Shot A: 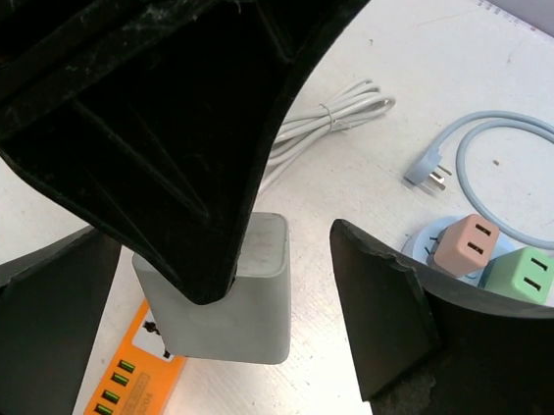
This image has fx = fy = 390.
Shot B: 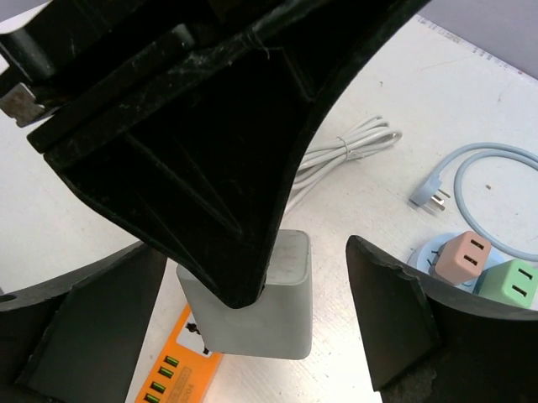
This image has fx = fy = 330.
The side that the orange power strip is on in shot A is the left.
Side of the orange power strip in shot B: left.
